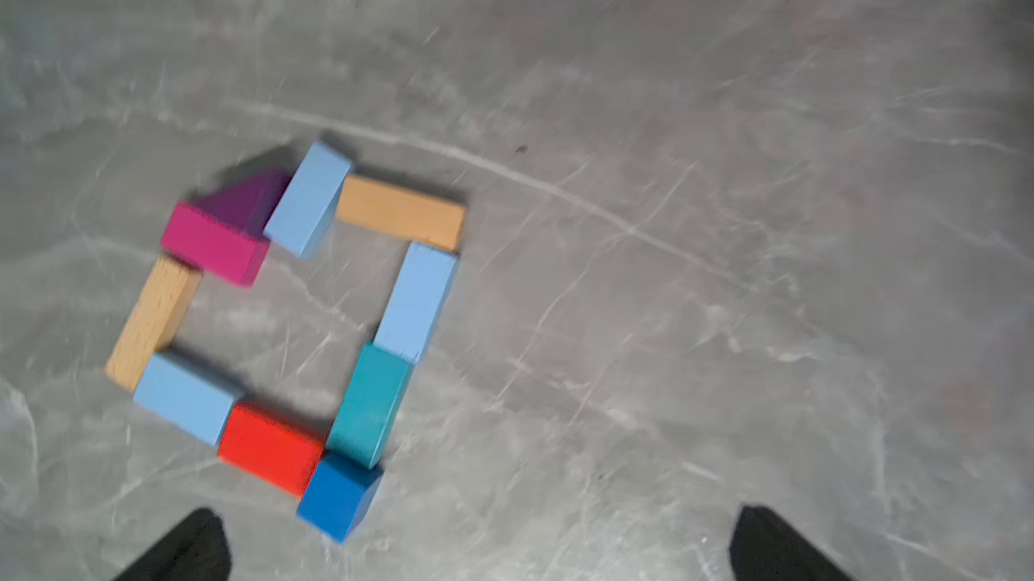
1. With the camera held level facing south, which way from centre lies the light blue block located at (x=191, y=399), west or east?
east
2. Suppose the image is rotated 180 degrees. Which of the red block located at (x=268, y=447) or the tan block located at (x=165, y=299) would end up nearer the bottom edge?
the tan block
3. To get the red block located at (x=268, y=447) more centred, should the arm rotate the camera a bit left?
yes
